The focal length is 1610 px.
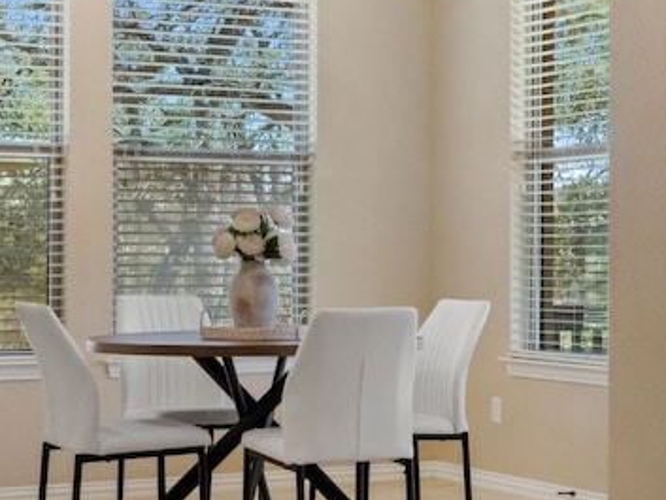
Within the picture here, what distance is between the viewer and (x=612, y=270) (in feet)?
14.0

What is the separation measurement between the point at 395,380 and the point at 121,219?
2398mm

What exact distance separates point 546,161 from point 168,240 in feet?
5.48

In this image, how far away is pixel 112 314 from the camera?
685 centimetres

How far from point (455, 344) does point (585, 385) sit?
1091mm

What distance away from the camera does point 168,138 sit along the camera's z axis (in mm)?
7021

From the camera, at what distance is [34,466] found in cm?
669

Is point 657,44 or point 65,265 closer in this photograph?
point 657,44

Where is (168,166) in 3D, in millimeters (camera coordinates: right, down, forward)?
(-714, -361, 7032)

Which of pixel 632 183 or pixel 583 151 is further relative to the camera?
pixel 583 151

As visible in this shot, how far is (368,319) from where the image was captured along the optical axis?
4.74 metres

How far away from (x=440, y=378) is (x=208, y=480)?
3.25 ft

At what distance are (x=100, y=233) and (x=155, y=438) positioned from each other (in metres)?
1.90

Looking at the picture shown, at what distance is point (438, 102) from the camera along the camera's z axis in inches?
299

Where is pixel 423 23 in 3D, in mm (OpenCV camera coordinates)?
(428, -1071, 7603)

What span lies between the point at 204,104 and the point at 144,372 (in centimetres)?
152

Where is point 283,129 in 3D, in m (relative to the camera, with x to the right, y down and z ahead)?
(-0.22, -0.55, 7.28)

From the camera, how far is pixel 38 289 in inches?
267

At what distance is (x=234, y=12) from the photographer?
7.17 metres

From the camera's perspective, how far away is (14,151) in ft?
22.0

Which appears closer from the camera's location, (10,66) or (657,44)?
(657,44)
